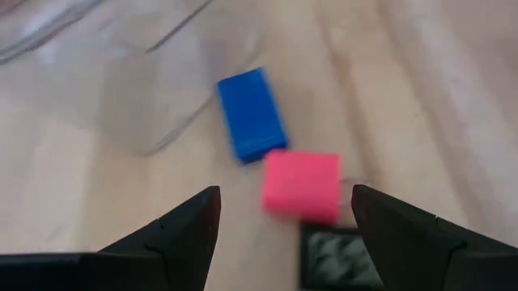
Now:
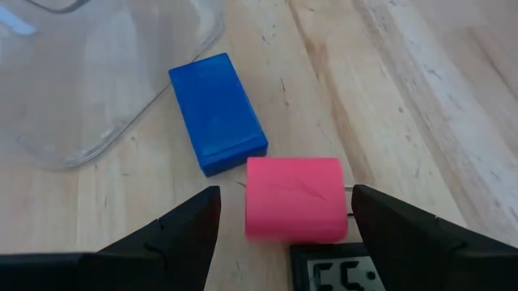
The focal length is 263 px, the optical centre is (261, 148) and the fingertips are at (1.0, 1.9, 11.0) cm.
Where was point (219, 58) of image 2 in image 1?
[253, 74]
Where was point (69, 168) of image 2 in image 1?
[144, 153]
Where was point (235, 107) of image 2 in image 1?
[265, 112]
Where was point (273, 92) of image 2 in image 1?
[300, 98]
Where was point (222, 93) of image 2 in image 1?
[255, 101]
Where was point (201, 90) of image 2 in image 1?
[240, 98]
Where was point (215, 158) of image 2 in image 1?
[247, 151]
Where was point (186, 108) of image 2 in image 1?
[229, 112]
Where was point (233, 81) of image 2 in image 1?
[265, 91]
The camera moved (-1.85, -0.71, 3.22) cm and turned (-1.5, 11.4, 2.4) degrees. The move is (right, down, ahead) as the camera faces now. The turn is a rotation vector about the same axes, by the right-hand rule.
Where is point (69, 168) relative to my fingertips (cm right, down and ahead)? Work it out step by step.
Match in image 1: (144, 153)
Lens distortion: small
With the camera's turn undone = (144, 153) rotated by (1.5, -11.4, -2.4) degrees = (75, 153)
Disparity in y = 153 - 168 = -15 px
Pixels from centre = 153 - 148 = 5 px
Depth = (focal length · move down - pixels from centre · move ahead) / disparity = (263 · (-0.71) - 5 · 3.22) / (-15) = (-186.73 - 16.1) / (-15) = -202.83 / (-15) = 13.5 cm
Right of the camera ≈ -10.0 cm
Down from the camera ≈ 1.1 cm
From the fingertips = (right, down, depth) - fingertips = (-10.0, 1.1, 13.5) - (1.0, 1.9, 11.0) = (-11.0, -0.8, 2.5) cm
Between the fingers? no
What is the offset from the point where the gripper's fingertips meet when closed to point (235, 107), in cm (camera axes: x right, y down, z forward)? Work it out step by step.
Match in image 1: (265, 112)
Lens distortion: small
With the camera's turn undone = (265, 112) rotated by (1.5, -11.4, -2.4) degrees = (210, 105)
Disparity in x = 210 - 235 = -25 px
Pixels from centre = 210 - 261 = -51 px
Depth = (focal length · move right - pixels from centre · move ahead) / disparity = (263 · (-1.85) - (-51) · 3.22) / (-25) = (-486.55 - (-164.22)) / (-25) = -322.33 / (-25) = 12.9 cm
Right of the camera = (x - centre x) · depth / focal length = (235 - 261) · 12.9 / 263 = -1.3 cm
Down from the camera = (y - centre y) · depth / focal length = (107 - 148) · 12.9 / 263 = -2.0 cm
From the fingertips = (right, down, depth) - fingertips = (-1.3, -2.0, 12.9) - (1.0, 1.9, 11.0) = (-2.3, -3.9, 1.9) cm
Between the fingers? no
